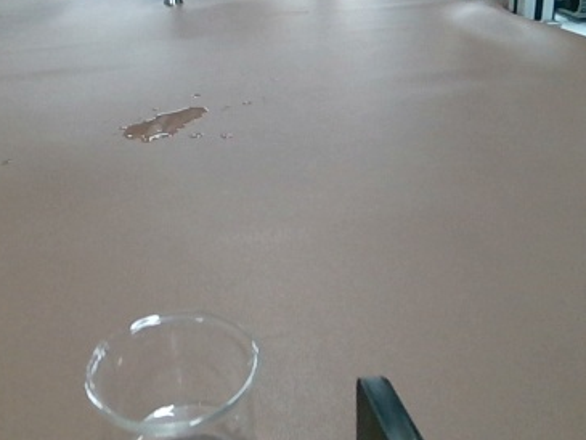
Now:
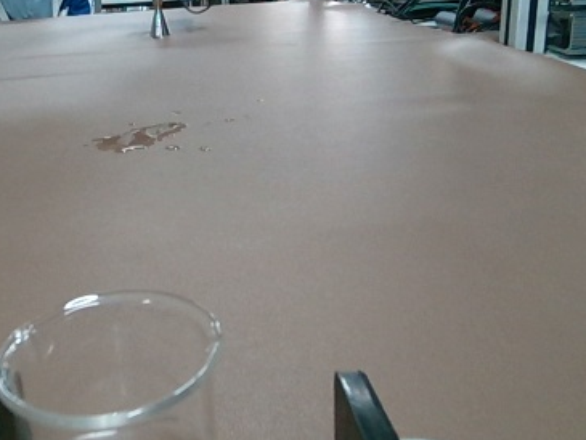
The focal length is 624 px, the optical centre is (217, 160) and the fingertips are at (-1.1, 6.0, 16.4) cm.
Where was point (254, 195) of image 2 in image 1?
[274, 185]
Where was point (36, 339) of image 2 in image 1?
[110, 354]
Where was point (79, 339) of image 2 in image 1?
[143, 352]
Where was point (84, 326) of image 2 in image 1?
[147, 341]
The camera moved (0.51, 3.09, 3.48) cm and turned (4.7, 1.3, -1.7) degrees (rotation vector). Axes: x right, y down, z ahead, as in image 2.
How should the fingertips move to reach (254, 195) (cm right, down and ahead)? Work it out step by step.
Match in image 1: (274, 185)
Lens distortion: small
With the camera's turn undone = (274, 185) rotated by (-4.7, -1.3, 1.7) degrees = (259, 238)
Parallax in y = 238 - 195 = 43 px
Pixels from centre = 238 - 160 = 78 px
Depth = (focal length * move down - pixels from centre * move ahead) / parallax = (624 * 3.09 - 78 * 3.48) / 43 = (1928.16 - 271.44) / 43 = 1656.72 / 43 = 38.5 cm
Right of the camera = (x - centre x) * depth / focal length = (254 - 217) * 38.5 / 624 = 2.3 cm
Down from the camera = (y - centre y) * depth / focal length = (195 - 160) * 38.5 / 624 = 2.2 cm
From the fingertips = (right, down, depth) - fingertips = (2.3, 2.2, 38.5) - (-1.1, 6.0, 16.4) = (3.4, -3.8, 22.1) cm
Between the fingers? no
